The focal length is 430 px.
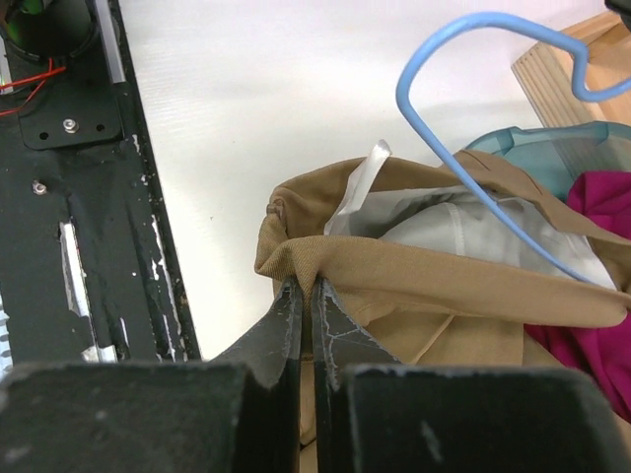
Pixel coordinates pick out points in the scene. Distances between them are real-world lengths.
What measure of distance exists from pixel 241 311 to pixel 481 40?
0.377m

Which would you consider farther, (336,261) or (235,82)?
(235,82)

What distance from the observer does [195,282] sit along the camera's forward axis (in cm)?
33.7

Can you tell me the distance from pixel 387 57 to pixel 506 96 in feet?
0.446

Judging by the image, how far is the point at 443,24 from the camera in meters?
0.446

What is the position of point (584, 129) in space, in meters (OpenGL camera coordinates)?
(0.226, 0.090, -0.358)

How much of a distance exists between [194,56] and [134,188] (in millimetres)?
131

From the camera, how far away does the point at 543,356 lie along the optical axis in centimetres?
28.7

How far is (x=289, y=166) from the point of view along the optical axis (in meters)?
0.374

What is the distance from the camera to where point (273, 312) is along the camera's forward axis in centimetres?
10.7

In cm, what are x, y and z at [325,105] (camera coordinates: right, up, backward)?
(1.0, 12.1, -39.4)

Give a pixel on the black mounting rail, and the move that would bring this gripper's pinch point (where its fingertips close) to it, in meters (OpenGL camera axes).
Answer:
(84, 197), offset (-0.175, 0.047, -0.176)

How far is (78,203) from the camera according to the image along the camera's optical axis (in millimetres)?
323

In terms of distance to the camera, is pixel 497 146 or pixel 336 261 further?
pixel 497 146

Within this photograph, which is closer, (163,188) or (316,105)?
(163,188)

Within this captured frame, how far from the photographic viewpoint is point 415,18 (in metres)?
0.439

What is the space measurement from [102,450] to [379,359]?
5.7cm

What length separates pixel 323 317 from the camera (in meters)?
0.103
